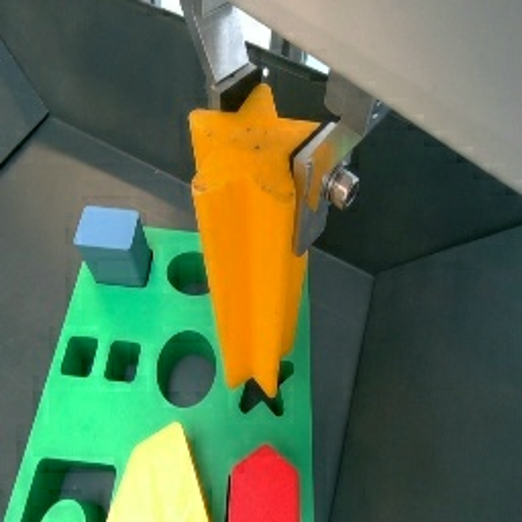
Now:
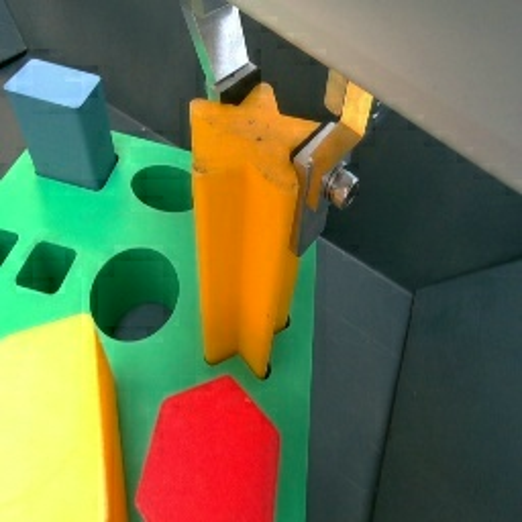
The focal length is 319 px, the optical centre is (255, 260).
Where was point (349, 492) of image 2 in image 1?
[331, 425]
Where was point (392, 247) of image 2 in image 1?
[357, 245]
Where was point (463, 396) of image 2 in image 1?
[402, 354]
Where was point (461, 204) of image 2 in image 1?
[402, 215]
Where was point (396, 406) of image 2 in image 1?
[362, 364]
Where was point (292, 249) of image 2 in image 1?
moved
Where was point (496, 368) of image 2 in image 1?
[422, 333]
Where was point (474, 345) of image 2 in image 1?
[411, 317]
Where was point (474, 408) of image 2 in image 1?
[407, 362]
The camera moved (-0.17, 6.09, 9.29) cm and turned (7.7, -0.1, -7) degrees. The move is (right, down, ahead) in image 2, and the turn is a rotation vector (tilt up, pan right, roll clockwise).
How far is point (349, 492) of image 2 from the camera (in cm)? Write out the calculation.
Same point in image 1: (331, 425)
Lens distortion: small, but non-square pixels can throw off triangulation
Depth by eye: about 20.3 cm
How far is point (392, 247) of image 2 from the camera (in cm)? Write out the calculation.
Same point in image 1: (357, 245)
Lens distortion: small
With the camera's turn undone = (357, 245) rotated by (-7.7, 0.1, 7) degrees = (357, 301)
Disparity in y = 301 - 247 = 54 px
Pixels from centre = 301 - 260 = 41 px
Depth = (focal length * move down - pixels from centre * move ahead) / disparity = (319 * 6.09 - 41 * 9.29) / 54 = (1942.71 - 380.89) / 54 = 1561.82 / 54 = 28.9 cm
